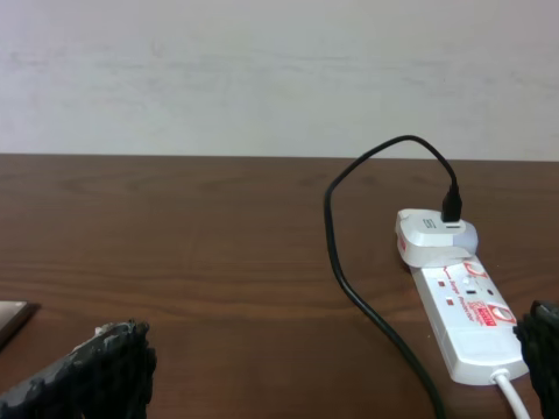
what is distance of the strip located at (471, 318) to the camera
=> 28.7 centimetres from the camera.
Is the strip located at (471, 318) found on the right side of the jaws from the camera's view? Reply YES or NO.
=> YES
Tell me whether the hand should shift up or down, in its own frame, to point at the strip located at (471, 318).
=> It's down.
